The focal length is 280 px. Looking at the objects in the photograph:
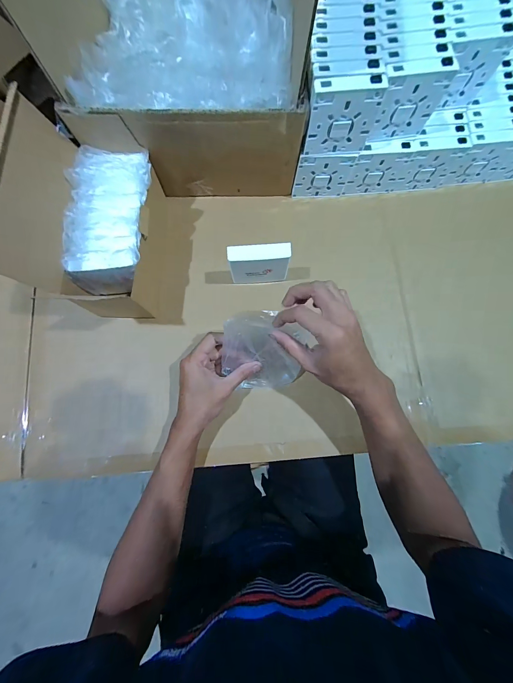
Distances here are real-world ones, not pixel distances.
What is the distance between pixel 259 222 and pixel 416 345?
33.3 centimetres

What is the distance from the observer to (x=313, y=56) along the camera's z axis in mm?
326

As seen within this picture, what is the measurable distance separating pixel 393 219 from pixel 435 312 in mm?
177

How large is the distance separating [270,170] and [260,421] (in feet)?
1.25

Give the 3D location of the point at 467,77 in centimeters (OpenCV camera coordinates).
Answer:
(28.9, -36.3, 38.1)

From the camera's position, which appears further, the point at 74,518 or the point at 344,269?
the point at 74,518

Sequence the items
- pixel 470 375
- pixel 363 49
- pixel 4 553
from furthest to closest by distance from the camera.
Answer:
pixel 4 553 → pixel 470 375 → pixel 363 49

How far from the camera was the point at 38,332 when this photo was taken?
43.6 centimetres

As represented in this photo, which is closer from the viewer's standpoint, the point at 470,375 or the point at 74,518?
the point at 470,375

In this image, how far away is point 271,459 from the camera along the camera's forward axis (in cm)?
41.2

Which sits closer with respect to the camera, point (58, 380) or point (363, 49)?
point (363, 49)

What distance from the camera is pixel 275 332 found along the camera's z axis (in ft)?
1.07

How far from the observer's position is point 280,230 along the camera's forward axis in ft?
1.58

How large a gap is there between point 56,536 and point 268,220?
1.36 meters

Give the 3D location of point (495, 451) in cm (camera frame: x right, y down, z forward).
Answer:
(100.0, 46.1, 115.8)

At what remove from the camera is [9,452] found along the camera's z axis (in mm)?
391

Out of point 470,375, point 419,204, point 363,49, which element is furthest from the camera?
point 419,204

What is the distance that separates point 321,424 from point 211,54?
0.55 m

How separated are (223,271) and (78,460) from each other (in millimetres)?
359

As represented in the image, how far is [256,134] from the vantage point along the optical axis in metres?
0.36

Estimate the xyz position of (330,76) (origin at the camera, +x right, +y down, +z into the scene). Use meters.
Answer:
(0.086, -0.308, 0.321)

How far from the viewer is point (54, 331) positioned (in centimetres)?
43.8

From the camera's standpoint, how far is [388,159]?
1.379ft
